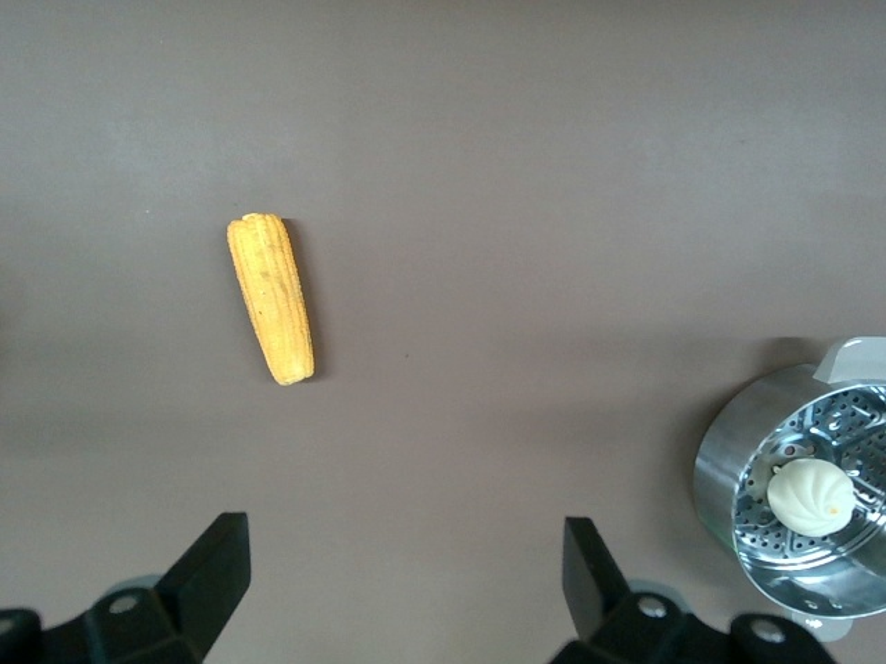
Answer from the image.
What's the physical length of the corn seen at (259, 245)?
A: 60.0 cm B: 15.4 cm C: 30.3 cm
B
Would a 8 cm slot accommodate the corn seen at (259, 245) widthwise?
A: Yes B: No
A
The corn seen at (259, 245) is how far from the perforated steel steamer basket seen at (835, 414)?
A: 107.0 cm B: 59.4 cm
B
the perforated steel steamer basket seen at (835, 414) vs the corn seen at (259, 245), which is further away
A: the corn B: the perforated steel steamer basket
B
